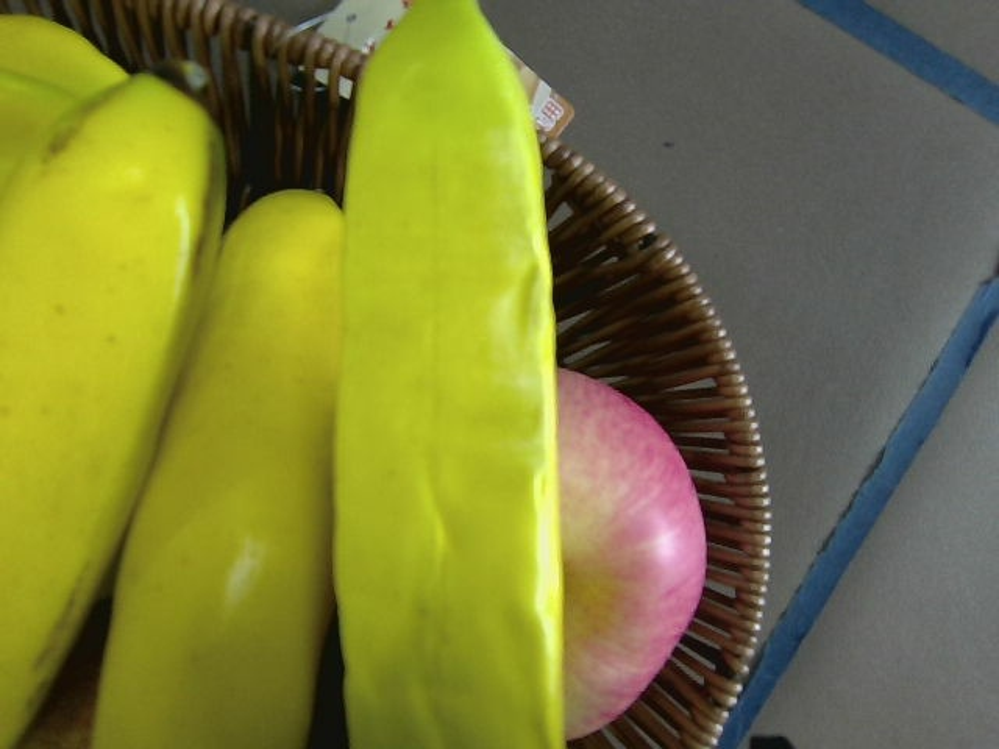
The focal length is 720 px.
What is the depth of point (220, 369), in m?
0.135
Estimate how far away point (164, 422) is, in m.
0.130
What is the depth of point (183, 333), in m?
0.124
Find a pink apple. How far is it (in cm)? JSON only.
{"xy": [632, 546], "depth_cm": 13.5}
